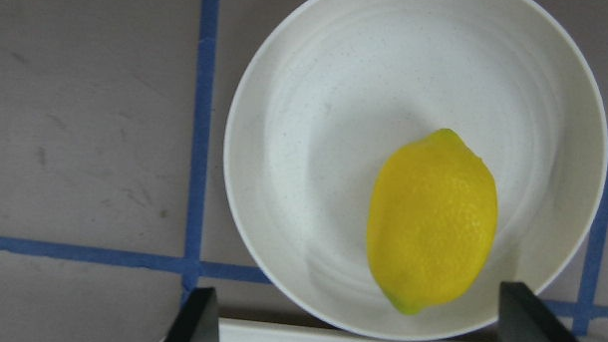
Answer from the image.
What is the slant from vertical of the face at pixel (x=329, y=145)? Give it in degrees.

88

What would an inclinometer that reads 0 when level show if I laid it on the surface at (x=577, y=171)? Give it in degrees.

44

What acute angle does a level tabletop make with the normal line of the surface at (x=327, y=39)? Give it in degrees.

60

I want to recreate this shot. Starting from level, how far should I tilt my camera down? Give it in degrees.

76

